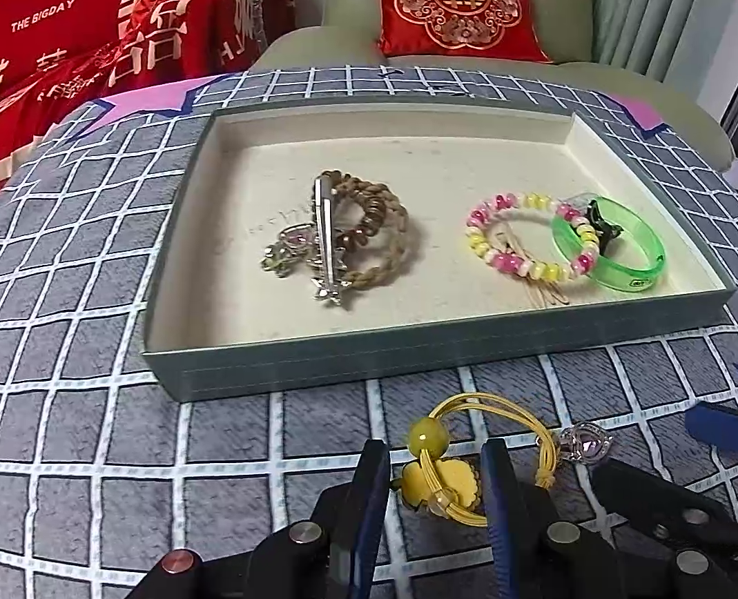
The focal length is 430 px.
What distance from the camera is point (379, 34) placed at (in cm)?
87.9

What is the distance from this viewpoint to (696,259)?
20.1 cm

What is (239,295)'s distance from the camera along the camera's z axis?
0.197 m

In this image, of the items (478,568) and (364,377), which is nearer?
(478,568)

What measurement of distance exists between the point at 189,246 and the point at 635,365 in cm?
23.0

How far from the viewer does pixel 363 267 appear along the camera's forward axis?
208mm

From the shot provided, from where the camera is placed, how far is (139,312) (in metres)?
0.192

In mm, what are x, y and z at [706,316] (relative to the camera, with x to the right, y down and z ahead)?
(187, 5, 184)

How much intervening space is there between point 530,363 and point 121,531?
18.5cm

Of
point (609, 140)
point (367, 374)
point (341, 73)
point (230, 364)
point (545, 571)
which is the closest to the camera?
point (545, 571)

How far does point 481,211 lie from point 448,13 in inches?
33.25

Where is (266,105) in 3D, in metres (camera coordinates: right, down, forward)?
(-0.077, -0.138, 0.277)

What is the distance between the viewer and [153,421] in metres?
0.154

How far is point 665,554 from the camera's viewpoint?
114 millimetres

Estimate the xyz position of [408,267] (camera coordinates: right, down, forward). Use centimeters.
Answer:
(1.9, -1.6, 21.1)

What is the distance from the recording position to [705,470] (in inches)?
5.38

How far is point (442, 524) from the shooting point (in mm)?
131

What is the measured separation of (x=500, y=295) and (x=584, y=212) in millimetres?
87

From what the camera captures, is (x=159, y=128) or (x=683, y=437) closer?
(x=683, y=437)

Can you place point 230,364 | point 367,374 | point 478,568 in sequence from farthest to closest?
point 367,374, point 230,364, point 478,568

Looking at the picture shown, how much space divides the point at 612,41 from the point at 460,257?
1.271 m

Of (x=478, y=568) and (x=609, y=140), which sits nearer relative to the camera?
(x=478, y=568)

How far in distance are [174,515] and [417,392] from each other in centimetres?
10.7
